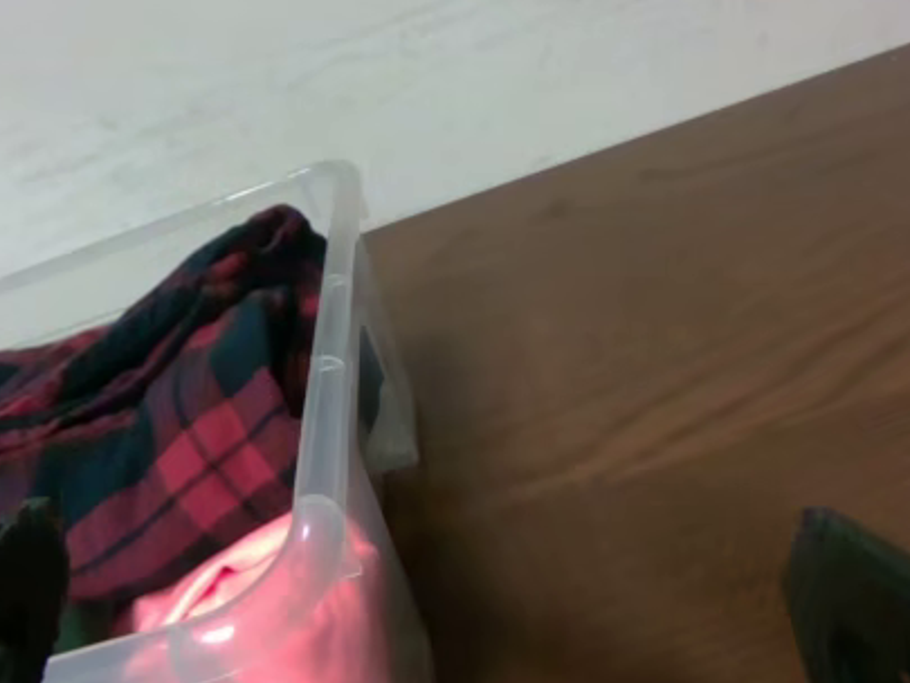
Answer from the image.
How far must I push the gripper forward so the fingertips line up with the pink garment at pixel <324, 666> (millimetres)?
Approx. 51 mm
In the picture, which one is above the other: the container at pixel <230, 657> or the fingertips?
The fingertips
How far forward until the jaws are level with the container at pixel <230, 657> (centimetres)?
Approx. 3.4 cm
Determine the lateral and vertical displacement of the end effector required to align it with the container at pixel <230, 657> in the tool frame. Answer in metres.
0.041 m to the left and 0.060 m down
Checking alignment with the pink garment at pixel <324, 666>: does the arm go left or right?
Left
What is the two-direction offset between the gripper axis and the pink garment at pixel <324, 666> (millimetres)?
24 mm to the left and 83 mm down
